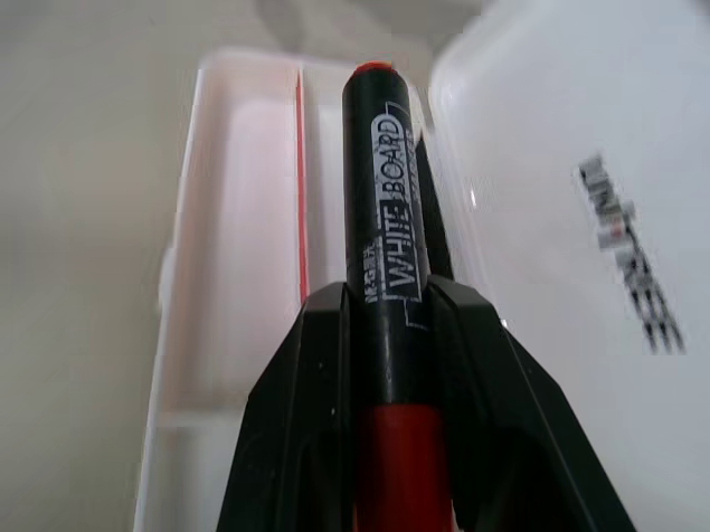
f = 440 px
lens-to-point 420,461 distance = 7.0 cm
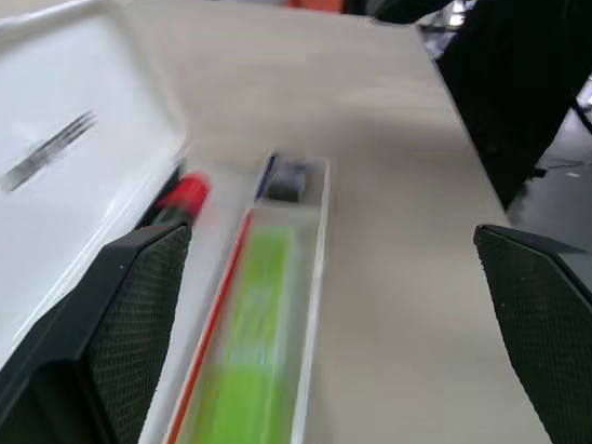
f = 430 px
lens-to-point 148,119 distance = 25.0 cm
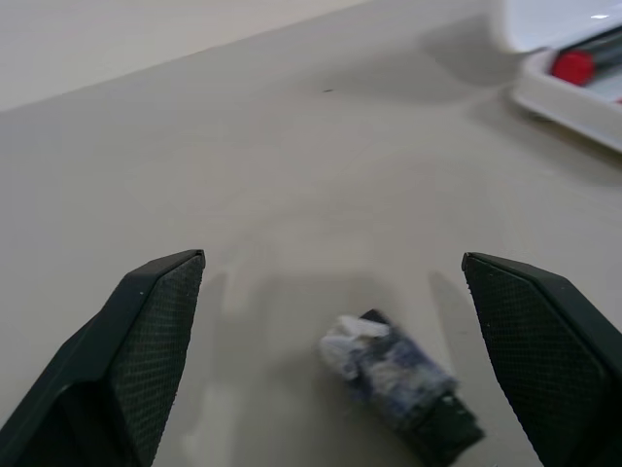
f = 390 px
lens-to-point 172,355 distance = 7.9 cm
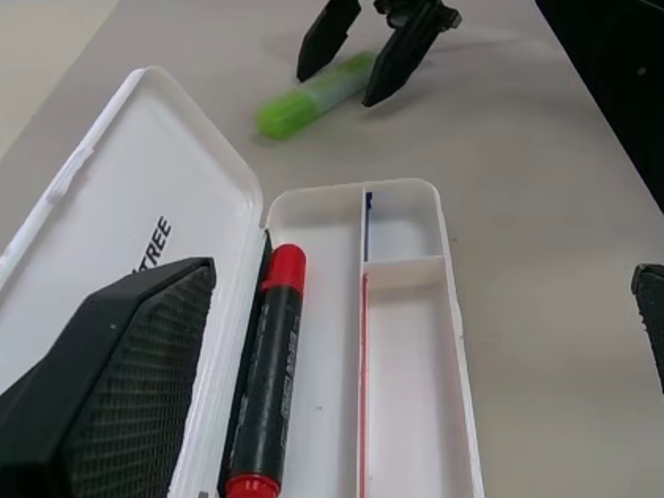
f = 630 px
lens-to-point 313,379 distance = 25.3 cm
